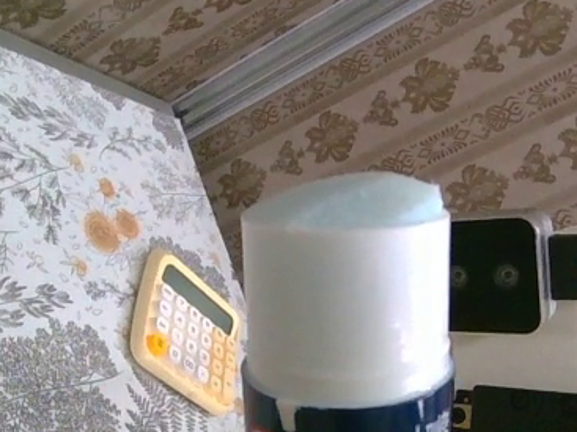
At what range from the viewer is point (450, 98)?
72.1cm

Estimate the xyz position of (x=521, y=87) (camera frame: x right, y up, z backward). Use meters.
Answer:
(0.264, 0.146, -0.689)

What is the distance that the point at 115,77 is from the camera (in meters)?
0.741

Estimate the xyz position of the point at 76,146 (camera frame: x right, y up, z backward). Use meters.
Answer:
(-0.193, 0.062, -0.583)

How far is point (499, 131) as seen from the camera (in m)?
0.694

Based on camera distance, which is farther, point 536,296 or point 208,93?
point 208,93

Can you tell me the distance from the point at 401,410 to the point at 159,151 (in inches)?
26.75

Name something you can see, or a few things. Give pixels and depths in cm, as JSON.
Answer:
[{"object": "uncapped glue stick", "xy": [348, 360], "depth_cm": 5.9}]

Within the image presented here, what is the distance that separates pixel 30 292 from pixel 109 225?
129 mm

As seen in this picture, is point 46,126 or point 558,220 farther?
point 558,220

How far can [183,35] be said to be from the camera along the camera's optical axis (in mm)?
712

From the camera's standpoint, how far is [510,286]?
20.5 centimetres

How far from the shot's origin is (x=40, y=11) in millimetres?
599

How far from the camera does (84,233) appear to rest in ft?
1.757

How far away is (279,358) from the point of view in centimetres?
6.2

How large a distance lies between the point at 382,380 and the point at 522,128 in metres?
0.684

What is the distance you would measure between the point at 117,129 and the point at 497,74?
42.5 cm

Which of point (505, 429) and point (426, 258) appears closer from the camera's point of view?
point (426, 258)
